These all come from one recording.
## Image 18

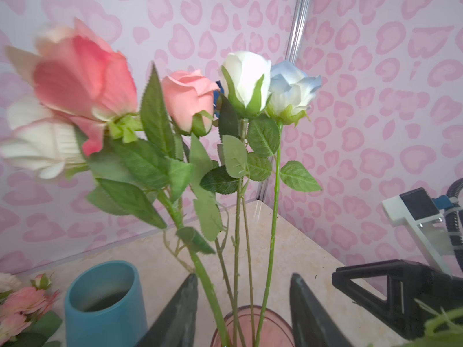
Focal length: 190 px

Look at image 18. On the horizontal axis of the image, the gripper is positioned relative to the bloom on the right.
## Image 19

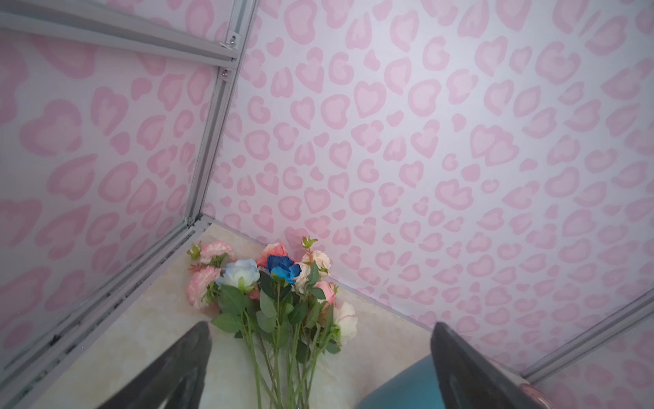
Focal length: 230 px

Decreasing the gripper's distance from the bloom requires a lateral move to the left.
